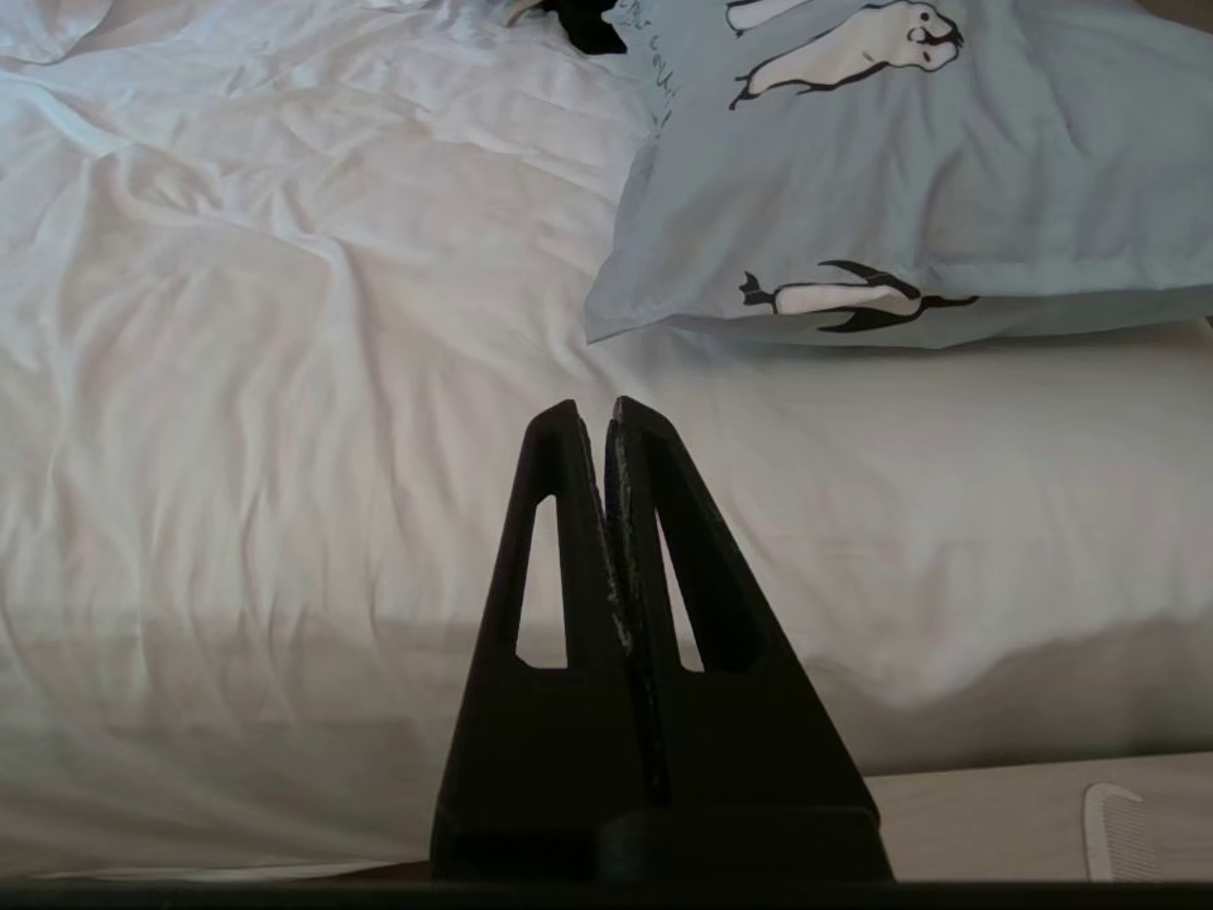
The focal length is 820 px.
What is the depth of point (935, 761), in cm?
38.7
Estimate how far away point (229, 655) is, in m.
0.37
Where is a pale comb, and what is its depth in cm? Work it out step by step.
Position in the image: (1118, 828)
Opposite edges: (1083, 835), (1146, 829)
Apparent size = √((1146 − 1083)² + (835 − 829)²) = 63 px
Real size ≈ 2.8 cm
Distance = focal length × real size / apparent size = 820 × 2.8 / 63 = 36.4 cm
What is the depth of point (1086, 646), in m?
0.36
